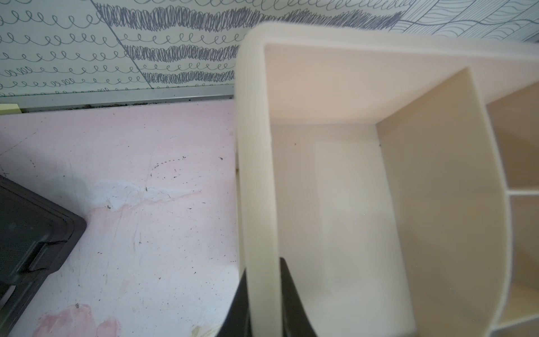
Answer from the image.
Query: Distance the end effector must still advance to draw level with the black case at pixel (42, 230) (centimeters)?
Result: 10.1 centimeters
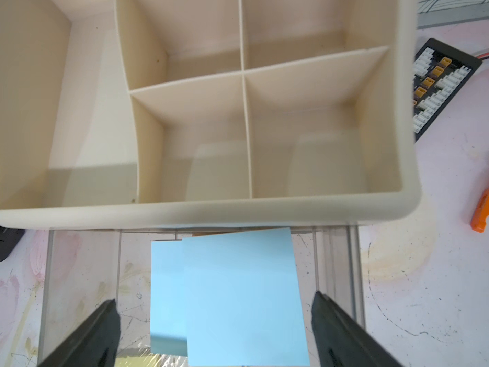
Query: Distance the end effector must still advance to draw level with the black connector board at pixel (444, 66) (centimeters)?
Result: 27.8 centimeters
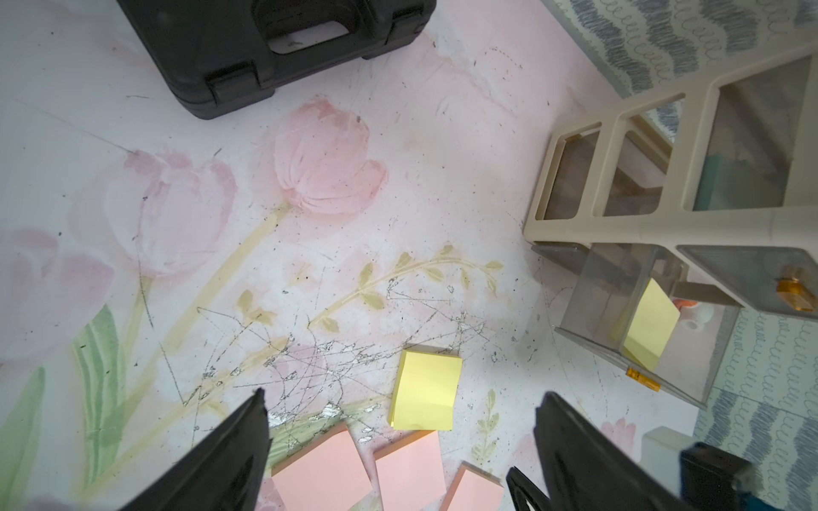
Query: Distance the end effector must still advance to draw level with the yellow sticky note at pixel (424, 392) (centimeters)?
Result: 15.7 centimeters
